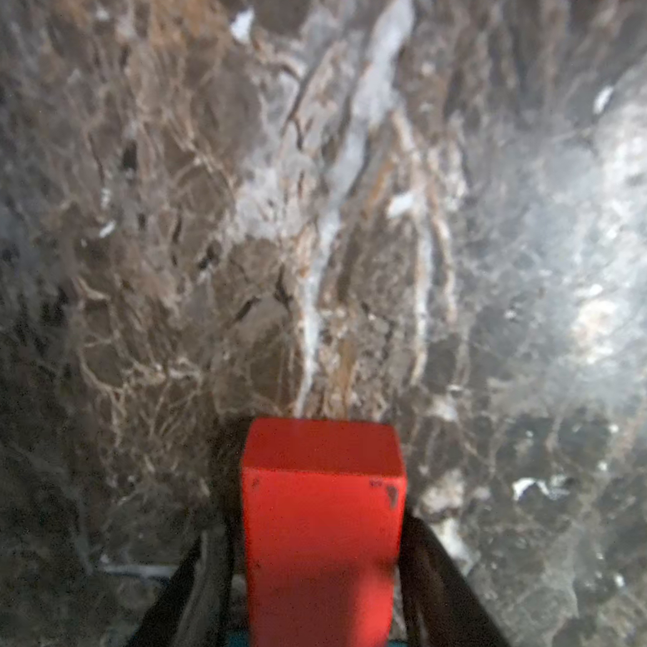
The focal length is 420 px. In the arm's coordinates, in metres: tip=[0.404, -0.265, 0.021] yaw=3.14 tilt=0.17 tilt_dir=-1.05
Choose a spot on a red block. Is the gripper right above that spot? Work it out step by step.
Red block: pixel (323, 554)
Going straight down, the gripper lands at: (308, 538)
Gap right in the image ≈ 0.004 m
Gap up in the image ≈ 0.011 m (as if seen from straight overhead; perspective puts the point's pixel below the landing spot)
Image right, in the arm's axes = (cos(yaw), sin(yaw)) = (cos(3.14), sin(3.14)) = (-1.000, 0.002)
Image up, in the arm's axes = (-sin(yaw), cos(yaw)) = (-0.002, -1.000)
Move = gap right × image right + gap up × image up = 0.004 × (-1.000, 0.002) + 0.011 × (-0.002, -1.000) = (-0.004, -0.011) m
Goal = tip + move = (0.404, -0.265) + (-0.004, -0.011) = (0.400, -0.276) m
Length of the move = √((-0.004)² + (-0.011)²) = 0.012 m
Lined up (within 0.02 m)? 0.012 < 0.02, so yes
